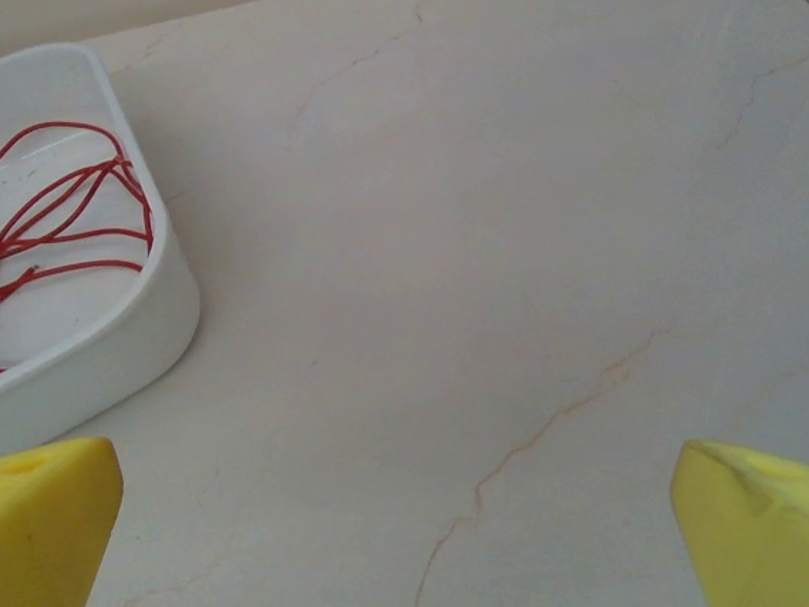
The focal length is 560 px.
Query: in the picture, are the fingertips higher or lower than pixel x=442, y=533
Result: higher
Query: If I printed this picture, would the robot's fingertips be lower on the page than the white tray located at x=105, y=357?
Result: yes
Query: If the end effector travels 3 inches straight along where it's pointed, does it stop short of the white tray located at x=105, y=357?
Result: yes
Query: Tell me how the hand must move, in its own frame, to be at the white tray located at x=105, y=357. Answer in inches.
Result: left by 4.6 inches, down by 2.3 inches, forward by 4.5 inches
